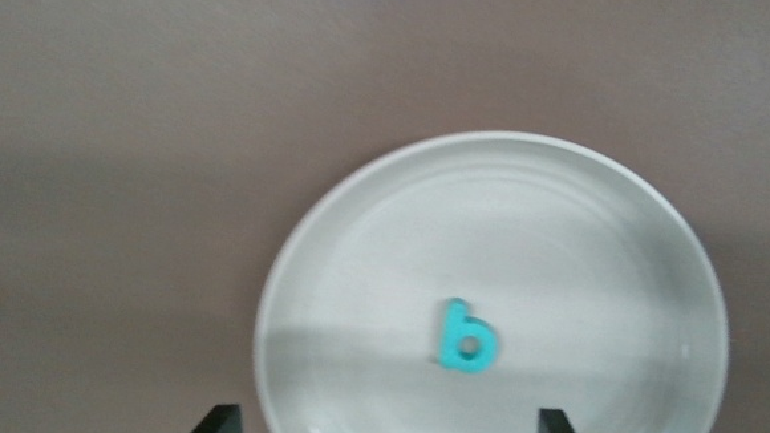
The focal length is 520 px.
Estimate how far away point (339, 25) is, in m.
0.21
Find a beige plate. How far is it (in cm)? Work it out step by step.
Location: (637, 246)
Edge pixels: (267, 422), (707, 255)
Size in pixels = sqrt((707 - 267)^2 + (422 - 255)^2) = 471 px
Actual size: about 19.7 cm
Distance from the camera = focal length * actual size / size in pixels = 520 * 19.7 / 471 = 21.7 cm
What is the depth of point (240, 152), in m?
0.22
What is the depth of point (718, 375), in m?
0.21
